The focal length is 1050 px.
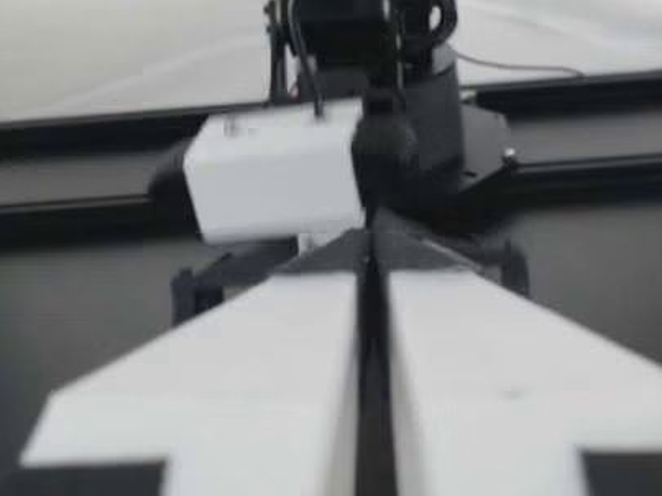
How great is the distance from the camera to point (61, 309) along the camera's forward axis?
2.297ft

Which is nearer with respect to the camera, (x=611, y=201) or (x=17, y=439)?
(x=17, y=439)

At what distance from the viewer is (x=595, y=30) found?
0.944 m

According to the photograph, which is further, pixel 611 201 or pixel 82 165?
pixel 82 165

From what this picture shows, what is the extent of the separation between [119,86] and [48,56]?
0.225 ft

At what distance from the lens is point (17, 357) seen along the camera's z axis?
2.155 ft

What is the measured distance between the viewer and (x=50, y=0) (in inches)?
37.60

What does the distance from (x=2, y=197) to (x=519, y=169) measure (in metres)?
0.414

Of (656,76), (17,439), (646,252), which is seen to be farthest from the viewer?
(656,76)

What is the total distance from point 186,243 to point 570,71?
1.375ft

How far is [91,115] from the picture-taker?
94.9cm

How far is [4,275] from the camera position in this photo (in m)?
0.749

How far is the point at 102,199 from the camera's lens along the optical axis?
2.618 feet

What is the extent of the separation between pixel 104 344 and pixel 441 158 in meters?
0.268

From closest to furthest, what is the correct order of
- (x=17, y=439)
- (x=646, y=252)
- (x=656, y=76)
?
(x=17, y=439) < (x=646, y=252) < (x=656, y=76)

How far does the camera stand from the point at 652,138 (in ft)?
2.693

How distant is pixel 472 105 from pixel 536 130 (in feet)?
0.189

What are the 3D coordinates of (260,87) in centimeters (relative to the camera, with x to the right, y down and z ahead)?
(-6.8, -15.5, 101.5)

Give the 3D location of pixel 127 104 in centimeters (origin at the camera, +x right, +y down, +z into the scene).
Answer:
(-19.4, -13.8, 100.9)

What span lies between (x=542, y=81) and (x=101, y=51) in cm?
40.8

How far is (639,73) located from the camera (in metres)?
0.906

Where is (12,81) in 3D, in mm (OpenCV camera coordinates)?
(-296, -156, 986)

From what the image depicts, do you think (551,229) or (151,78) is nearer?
(551,229)
